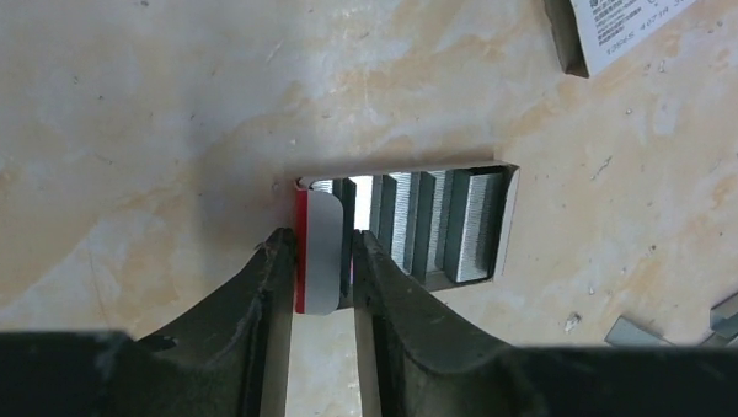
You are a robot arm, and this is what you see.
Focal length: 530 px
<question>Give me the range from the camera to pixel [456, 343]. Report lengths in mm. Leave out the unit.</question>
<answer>77</answer>
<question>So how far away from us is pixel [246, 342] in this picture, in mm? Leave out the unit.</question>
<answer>76</answer>
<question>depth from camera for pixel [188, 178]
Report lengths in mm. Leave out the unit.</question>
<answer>134</answer>
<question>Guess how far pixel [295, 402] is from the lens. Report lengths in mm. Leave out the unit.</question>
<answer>177</answer>
